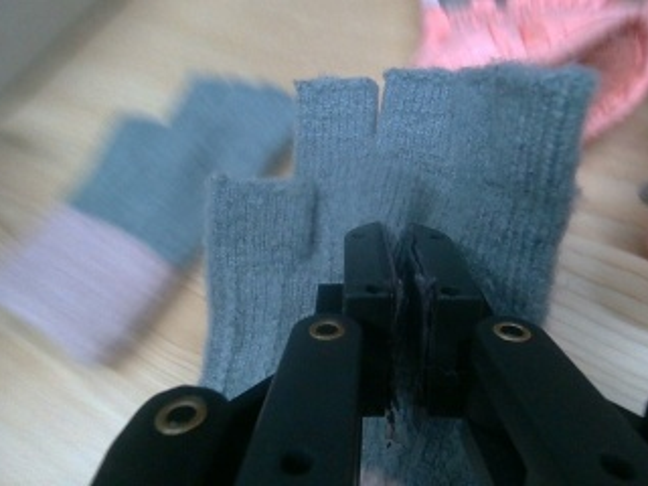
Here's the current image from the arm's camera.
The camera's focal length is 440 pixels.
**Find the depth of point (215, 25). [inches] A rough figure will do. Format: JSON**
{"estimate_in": 11}

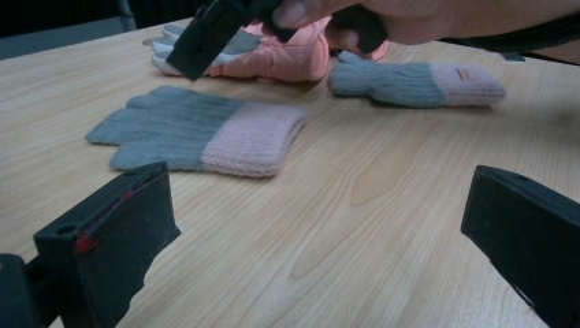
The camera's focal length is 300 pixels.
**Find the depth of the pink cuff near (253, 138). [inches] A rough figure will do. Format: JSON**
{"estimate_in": 8}

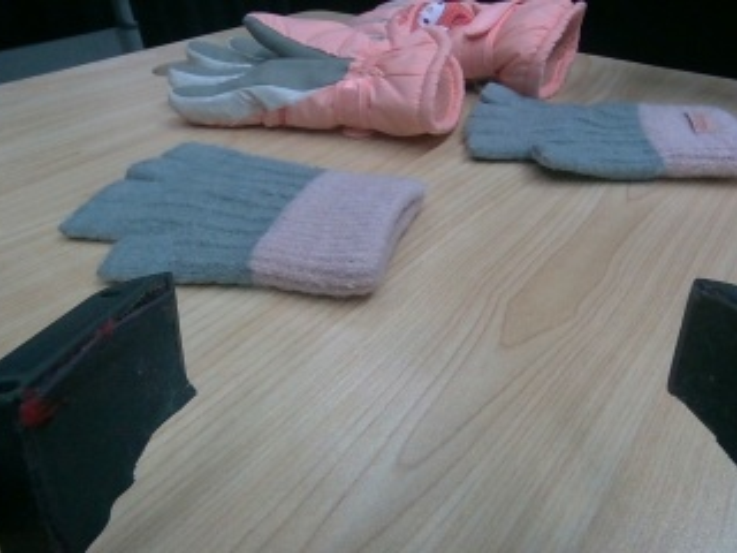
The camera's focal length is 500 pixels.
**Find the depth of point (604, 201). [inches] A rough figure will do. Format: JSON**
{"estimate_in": 10}

